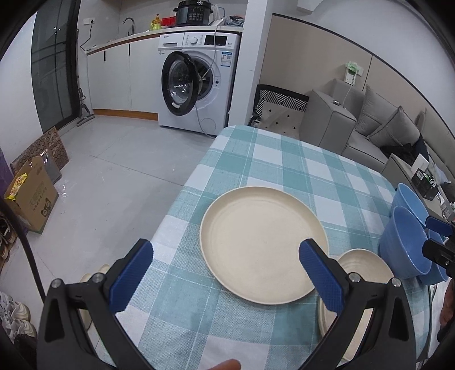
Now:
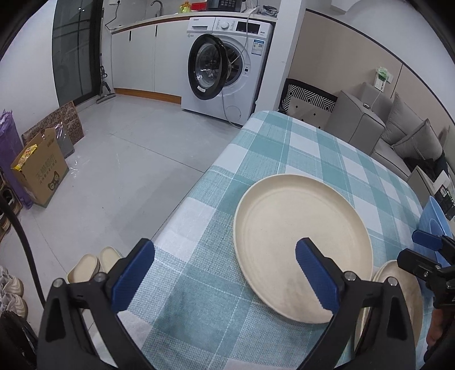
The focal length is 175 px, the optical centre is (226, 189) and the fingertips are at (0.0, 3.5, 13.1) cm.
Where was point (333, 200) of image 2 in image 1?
[291, 204]
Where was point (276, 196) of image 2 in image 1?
[237, 206]
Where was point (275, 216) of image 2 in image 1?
[238, 222]
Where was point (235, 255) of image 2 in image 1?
[203, 256]
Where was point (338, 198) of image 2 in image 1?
[294, 202]
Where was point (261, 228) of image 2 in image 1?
[225, 233]
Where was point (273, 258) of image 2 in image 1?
[237, 256]
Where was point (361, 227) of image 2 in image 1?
[317, 224]
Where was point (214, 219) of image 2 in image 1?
[187, 230]
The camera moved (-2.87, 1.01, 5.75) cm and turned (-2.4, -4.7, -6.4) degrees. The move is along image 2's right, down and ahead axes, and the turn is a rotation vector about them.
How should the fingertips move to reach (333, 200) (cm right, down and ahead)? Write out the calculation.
In image 1: (291, 204)
Lens distortion: too large to triangulate
Depth ≈ 22.9 cm
Right of the camera ≈ 16.3 cm
Down from the camera ≈ 1.7 cm
Offset = (right, down, depth) - fingertips = (16.3, 1.7, 22.9) - (0.0, 3.5, 13.1) = (16.3, -1.8, 9.8) cm
Would closing now pinch that exact spot? no
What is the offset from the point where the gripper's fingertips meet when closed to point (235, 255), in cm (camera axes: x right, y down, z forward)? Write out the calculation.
In image 1: (203, 256)
Lens distortion: too large to triangulate
Depth ≈ 17.5 cm
Right of the camera ≈ 1.0 cm
Down from the camera ≈ 7.0 cm
Offset = (right, down, depth) - fingertips = (1.0, 7.0, 17.5) - (0.0, 3.5, 13.1) = (1.0, 3.5, 4.4) cm
Would closing now pinch that exact spot? no
